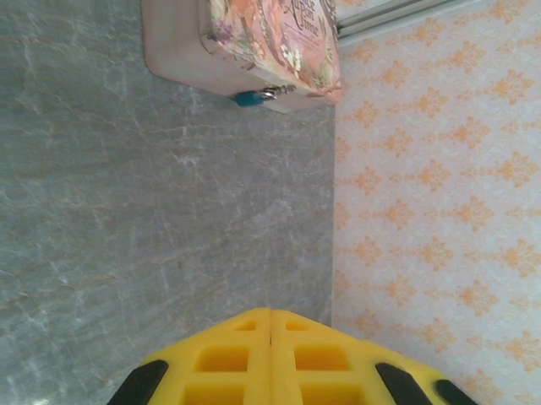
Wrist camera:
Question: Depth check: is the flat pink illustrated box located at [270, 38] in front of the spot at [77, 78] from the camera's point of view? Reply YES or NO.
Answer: NO

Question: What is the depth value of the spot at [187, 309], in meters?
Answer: 0.323 meters

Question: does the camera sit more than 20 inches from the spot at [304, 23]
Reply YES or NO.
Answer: NO

